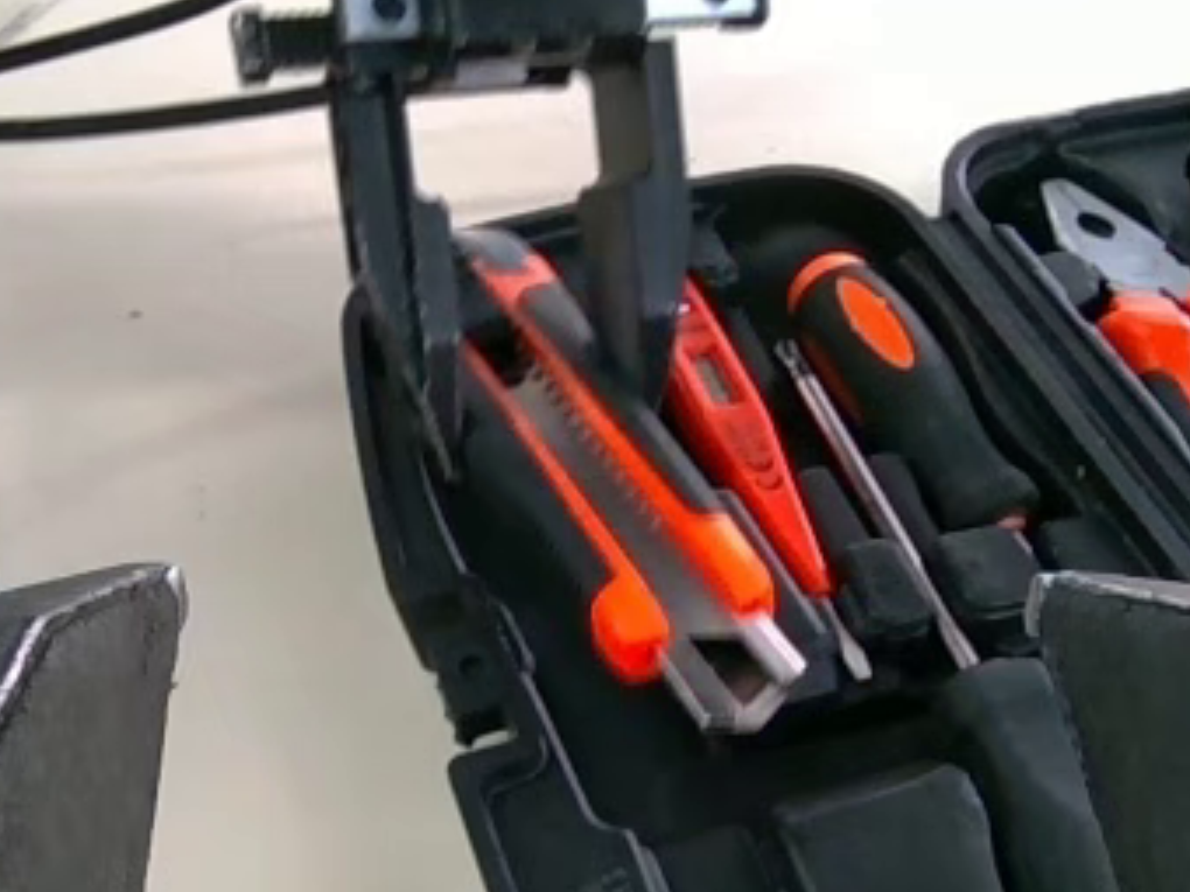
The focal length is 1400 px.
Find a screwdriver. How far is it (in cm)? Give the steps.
Location: (859, 330)
Edges: (851, 412), (939, 349)
Size in pixels = sqrt((939 - 851)^2 + (412 - 349)^2) = 108 px
Physical size ≈ 2.2 cm
Depth = focal length * physical size / size in pixels = 1400 * 2.2 / 108 = 28.5 cm
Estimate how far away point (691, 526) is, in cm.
24.2
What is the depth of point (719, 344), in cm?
29.5
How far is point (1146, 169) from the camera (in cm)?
33.2
